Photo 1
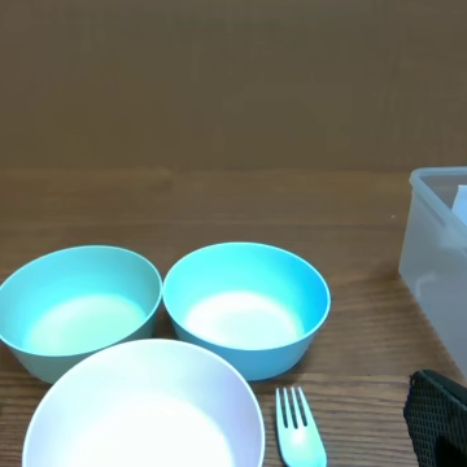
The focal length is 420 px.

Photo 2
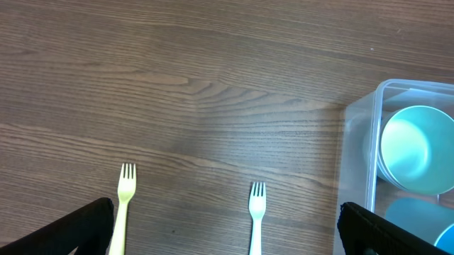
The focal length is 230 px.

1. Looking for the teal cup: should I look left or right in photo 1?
left
